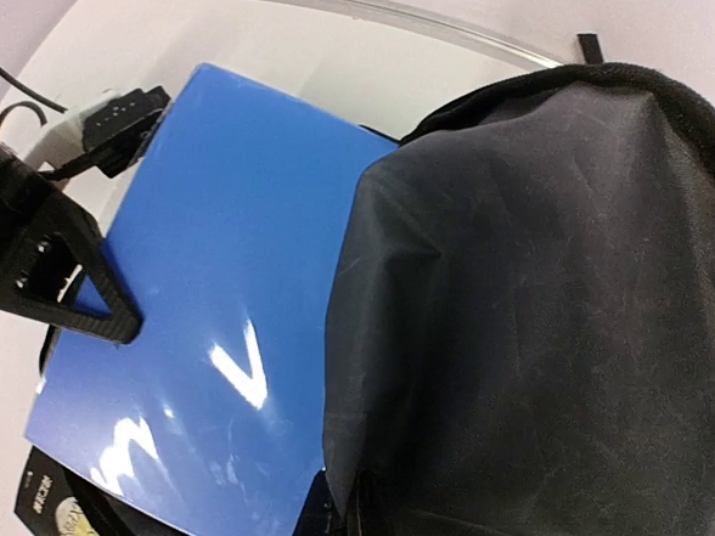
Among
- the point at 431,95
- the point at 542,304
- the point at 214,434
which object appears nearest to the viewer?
the point at 542,304

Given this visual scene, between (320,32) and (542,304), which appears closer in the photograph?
(542,304)

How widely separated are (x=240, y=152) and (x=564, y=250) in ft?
0.489

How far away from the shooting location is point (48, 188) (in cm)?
16.1

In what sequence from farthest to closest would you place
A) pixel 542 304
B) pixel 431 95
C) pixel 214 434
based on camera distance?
pixel 431 95 → pixel 214 434 → pixel 542 304

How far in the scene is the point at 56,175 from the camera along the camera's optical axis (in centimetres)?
17.9

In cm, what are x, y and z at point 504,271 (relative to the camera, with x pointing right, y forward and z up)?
(4.9, 13.6, -0.1)

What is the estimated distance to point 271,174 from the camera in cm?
19.4

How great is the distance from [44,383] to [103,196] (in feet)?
0.765

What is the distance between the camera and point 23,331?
319mm

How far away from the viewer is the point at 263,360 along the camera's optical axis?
0.187 meters

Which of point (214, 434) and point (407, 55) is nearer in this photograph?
point (214, 434)

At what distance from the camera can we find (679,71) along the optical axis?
0.263m

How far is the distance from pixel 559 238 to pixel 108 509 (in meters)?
0.291

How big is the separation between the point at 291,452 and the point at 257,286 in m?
0.081

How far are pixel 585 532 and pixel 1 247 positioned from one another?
0.883 feet

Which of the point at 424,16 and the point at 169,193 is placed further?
the point at 424,16

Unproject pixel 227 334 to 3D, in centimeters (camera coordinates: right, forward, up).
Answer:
(-6.0, 18.5, -3.1)

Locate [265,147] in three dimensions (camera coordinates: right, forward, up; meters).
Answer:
(-0.044, 0.194, 0.058)

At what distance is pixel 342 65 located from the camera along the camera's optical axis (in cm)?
34.5

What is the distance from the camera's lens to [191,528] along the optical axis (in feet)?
0.558

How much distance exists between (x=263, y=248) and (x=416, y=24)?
29.1 cm

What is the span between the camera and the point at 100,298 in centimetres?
17.5
